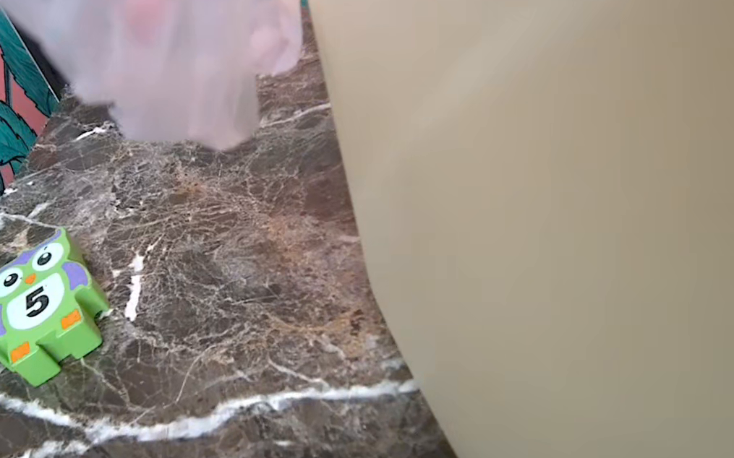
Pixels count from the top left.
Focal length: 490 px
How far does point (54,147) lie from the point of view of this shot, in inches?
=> 12.3 inches
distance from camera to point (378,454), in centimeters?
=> 16.4 centimeters
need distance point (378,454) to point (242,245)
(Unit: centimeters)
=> 11.2 centimeters
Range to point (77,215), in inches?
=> 10.2 inches
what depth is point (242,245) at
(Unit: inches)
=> 9.1 inches
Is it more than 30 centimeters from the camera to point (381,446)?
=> no
